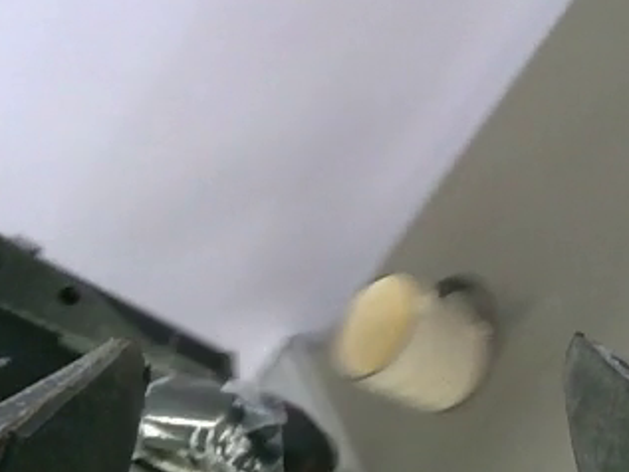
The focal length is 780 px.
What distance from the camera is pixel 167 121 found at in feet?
2.412

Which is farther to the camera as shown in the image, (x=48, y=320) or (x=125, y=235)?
(x=125, y=235)

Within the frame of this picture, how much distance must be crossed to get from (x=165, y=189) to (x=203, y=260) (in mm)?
87

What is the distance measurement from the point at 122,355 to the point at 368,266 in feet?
2.380

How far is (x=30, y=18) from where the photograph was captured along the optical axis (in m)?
0.669

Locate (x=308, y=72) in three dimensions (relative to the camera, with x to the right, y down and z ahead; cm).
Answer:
(-0.5, -15.7, 75.1)

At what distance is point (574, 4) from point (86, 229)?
0.512 metres

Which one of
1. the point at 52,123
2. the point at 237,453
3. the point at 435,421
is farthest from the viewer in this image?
the point at 52,123

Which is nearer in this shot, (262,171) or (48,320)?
(48,320)

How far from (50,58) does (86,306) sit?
47.8cm

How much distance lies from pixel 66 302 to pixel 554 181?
1.530 ft

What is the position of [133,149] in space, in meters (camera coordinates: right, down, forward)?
(-0.166, -0.080, 0.737)

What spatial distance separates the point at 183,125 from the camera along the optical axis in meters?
0.741

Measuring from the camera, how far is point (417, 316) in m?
0.562

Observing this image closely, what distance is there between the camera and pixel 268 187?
2.587 feet

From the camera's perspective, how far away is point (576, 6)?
72.2 cm

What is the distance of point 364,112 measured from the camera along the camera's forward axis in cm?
78.1

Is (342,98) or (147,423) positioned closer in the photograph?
(147,423)

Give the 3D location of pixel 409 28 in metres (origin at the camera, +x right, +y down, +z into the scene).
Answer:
(0.094, -0.203, 0.759)

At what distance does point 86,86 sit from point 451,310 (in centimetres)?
37.6

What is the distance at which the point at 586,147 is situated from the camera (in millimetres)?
622

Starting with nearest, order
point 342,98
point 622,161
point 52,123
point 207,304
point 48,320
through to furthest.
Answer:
point 48,320 → point 622,161 → point 52,123 → point 342,98 → point 207,304

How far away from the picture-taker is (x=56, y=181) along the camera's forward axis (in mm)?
731
